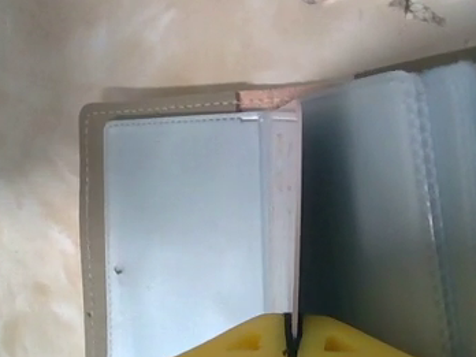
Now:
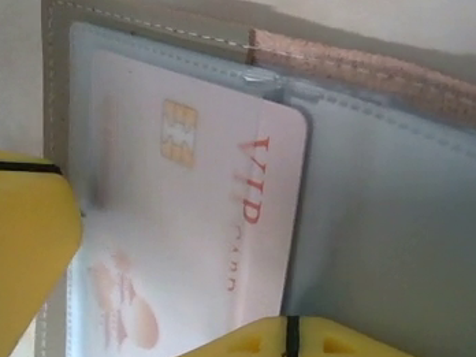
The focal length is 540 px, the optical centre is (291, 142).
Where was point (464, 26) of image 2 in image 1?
[350, 51]
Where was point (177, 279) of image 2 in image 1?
[170, 254]
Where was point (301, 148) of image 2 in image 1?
[256, 140]
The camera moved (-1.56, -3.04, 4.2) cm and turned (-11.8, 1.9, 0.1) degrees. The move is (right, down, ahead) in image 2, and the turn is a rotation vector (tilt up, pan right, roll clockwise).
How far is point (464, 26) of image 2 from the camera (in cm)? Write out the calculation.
Match in image 1: (350, 51)
Lens distortion: small
With the camera's turn undone = (350, 51) rotated by (11.8, -1.9, -0.1) degrees = (335, -69)
Parallax in x = 335 - 464 = -129 px
Pixels from centre = 335 - 291 = 44 px
Depth = (focal length * move right - pixels from centre * move ahead) / parallax = (540 * (-1.56) - 44 * 4.2) / (-129) = (-842.4 - 184.8) / (-129) = -1027.2 / (-129) = 8.0 cm
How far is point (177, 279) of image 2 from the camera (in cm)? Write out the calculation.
Match in image 1: (170, 254)
Lens distortion: small
With the camera's turn undone = (170, 254) rotated by (11.8, -1.9, -0.1) degrees = (154, 142)
Parallax in y = 142 - 279 = -137 px
Pixels from centre = 142 - 142 = 0 px
Depth = (focal length * move down - pixels from centre * move ahead) / parallax = (540 * (-3.04) - 0 * 4.2) / (-137) = (-1641.6 - 0) / (-137) = -1641.6 / (-137) = 12.0 cm
